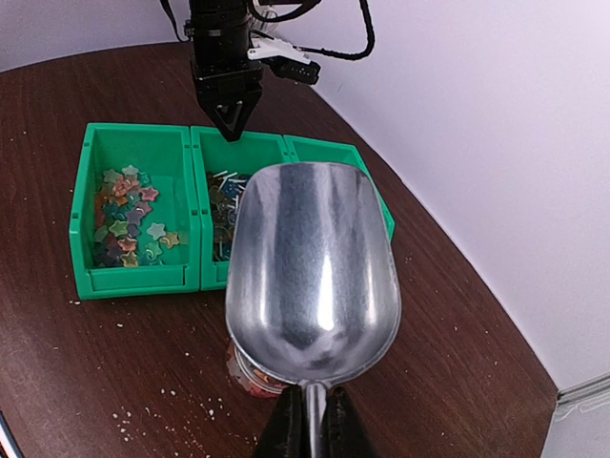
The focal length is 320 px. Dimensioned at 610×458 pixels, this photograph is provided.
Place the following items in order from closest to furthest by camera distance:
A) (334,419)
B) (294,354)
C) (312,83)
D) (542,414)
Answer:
(334,419) → (294,354) → (312,83) → (542,414)

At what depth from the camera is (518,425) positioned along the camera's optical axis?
1.313 feet

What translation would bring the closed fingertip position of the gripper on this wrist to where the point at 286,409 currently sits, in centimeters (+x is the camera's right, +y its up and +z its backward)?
(-0.8, 0.7, 1.7)

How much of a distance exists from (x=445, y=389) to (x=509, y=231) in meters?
0.32

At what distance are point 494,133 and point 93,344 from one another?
2.119 ft

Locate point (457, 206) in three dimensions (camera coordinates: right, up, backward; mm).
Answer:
(287, 40, -588)

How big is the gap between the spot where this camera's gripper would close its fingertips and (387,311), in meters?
0.04

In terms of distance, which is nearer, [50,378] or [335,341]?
[335,341]

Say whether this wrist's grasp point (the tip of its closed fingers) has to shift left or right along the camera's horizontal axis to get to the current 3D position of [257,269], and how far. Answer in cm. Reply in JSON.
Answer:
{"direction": "left", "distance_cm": 2.1}

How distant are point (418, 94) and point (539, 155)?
0.25 meters

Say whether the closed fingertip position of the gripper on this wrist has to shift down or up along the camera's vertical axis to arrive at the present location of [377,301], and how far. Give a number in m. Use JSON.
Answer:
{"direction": "up", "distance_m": 0.027}

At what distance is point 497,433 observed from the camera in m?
0.38

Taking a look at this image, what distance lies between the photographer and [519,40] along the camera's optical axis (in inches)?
15.62

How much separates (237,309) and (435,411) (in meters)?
0.39

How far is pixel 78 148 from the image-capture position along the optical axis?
34.7 cm

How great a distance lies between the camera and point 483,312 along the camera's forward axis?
517 mm

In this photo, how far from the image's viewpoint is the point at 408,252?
20.14 inches

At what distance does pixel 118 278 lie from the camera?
25.6 centimetres

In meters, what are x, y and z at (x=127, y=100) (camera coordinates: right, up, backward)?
(-0.290, 0.200, -0.431)

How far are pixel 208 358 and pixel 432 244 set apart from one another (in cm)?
42.7

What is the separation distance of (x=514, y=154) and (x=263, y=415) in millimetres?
546

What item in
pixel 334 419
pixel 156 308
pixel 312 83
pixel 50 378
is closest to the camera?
pixel 334 419

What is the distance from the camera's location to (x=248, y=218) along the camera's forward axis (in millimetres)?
126

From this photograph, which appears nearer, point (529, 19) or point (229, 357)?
point (229, 357)

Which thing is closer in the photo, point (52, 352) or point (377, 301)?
point (377, 301)

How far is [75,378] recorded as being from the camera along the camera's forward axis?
21.9 cm

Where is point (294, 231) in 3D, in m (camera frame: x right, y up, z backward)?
(-0.006, -0.002, -0.131)
